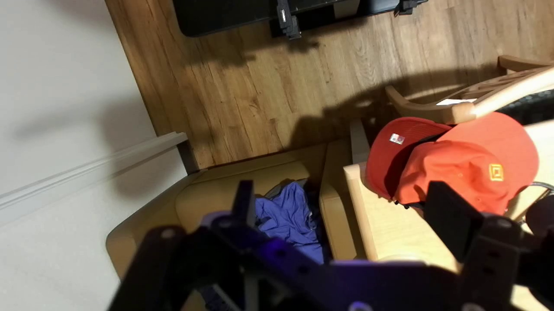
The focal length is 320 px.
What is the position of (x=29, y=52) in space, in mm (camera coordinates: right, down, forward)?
(-784, -326, 997)

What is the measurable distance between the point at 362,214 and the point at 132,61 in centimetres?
135.9

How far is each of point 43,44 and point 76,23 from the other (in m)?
0.242

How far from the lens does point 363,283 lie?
0.084m

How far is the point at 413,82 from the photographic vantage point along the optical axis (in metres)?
1.325

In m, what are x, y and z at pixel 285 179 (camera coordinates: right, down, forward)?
(0.019, 0.079, 1.061)

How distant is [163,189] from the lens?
4.315 ft

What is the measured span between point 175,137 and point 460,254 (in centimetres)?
147.8

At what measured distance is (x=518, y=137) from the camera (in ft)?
1.850

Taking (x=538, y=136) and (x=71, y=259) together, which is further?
(x=71, y=259)

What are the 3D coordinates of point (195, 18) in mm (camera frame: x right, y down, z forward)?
(-171, -283, 652)

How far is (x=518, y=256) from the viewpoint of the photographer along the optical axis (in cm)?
9.0

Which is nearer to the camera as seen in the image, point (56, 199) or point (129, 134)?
point (56, 199)

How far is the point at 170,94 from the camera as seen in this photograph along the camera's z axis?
154.4cm

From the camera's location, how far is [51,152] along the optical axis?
3.198 ft

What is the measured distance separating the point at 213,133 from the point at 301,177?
2.197 ft

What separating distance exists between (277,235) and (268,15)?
0.607 m

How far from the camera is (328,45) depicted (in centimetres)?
135.4

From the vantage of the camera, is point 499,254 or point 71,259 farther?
point 71,259

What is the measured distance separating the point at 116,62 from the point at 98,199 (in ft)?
2.400

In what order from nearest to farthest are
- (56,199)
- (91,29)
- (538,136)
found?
(538,136)
(56,199)
(91,29)

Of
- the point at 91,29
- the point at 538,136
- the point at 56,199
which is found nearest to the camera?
the point at 538,136

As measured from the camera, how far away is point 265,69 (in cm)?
142.8
